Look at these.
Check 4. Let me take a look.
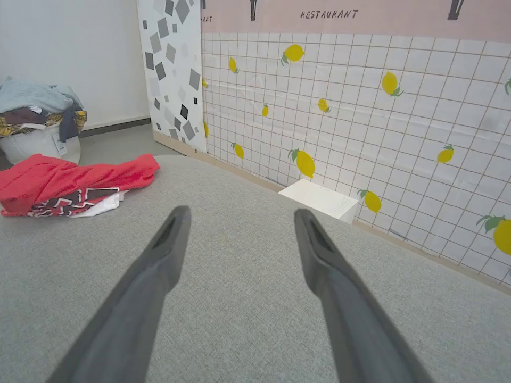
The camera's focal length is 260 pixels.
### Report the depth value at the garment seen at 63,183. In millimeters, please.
331 millimetres

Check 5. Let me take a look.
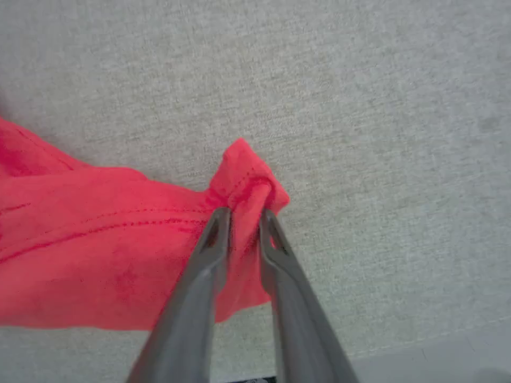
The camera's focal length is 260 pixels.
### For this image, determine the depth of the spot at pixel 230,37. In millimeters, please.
126 millimetres

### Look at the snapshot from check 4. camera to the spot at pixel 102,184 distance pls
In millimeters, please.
373 millimetres

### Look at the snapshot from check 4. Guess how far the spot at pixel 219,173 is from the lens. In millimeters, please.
544 millimetres

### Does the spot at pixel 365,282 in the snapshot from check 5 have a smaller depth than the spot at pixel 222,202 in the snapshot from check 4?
yes

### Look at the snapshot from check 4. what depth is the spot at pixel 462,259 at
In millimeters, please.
769 millimetres

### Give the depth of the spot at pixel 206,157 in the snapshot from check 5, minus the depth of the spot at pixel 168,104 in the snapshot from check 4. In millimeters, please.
-1310 millimetres

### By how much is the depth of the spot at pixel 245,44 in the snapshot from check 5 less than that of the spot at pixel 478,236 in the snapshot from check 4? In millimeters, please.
596 millimetres

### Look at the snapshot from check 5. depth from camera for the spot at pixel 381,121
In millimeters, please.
130 millimetres

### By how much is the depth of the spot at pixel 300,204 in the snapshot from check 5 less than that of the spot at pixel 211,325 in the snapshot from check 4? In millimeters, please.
102 millimetres

